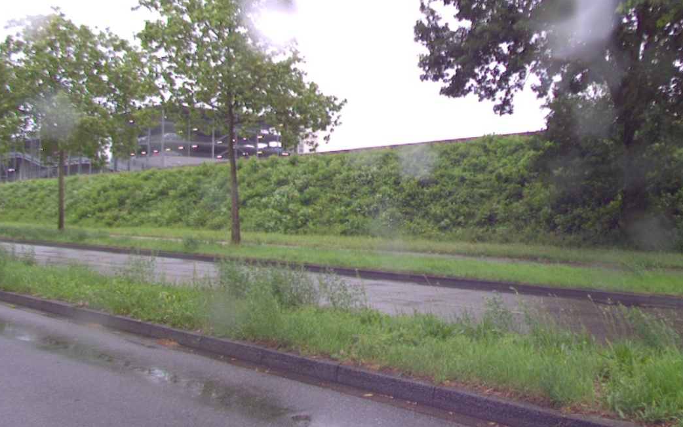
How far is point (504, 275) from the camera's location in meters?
14.3

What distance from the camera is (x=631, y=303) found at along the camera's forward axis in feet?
37.4

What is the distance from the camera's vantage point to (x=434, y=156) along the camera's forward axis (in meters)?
38.2

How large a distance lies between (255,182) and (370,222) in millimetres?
16244

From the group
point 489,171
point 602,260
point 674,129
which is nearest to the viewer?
point 602,260

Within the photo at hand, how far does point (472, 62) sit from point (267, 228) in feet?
67.2

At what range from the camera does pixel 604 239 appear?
24.3 metres

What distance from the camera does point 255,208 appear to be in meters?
43.6

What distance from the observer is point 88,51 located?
108 ft

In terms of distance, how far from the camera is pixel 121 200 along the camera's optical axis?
60.0m

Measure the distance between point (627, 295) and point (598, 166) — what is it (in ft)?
40.0

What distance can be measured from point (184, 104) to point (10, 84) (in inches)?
429

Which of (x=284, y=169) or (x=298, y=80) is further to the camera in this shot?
(x=284, y=169)

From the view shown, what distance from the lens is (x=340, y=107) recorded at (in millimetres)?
24361

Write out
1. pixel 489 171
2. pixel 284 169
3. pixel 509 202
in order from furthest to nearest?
pixel 284 169, pixel 489 171, pixel 509 202

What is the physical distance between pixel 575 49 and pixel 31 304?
1593 cm

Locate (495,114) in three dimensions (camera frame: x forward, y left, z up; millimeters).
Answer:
(23529, -5701, 3554)

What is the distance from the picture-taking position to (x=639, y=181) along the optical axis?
76.4ft

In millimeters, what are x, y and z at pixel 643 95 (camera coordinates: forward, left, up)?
(23365, -11265, 4236)

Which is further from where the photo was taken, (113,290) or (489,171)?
(489,171)

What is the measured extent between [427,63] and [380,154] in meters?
19.1

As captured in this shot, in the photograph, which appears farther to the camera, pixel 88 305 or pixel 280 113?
pixel 280 113

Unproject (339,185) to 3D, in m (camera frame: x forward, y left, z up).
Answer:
(40.29, 0.02, 1.69)
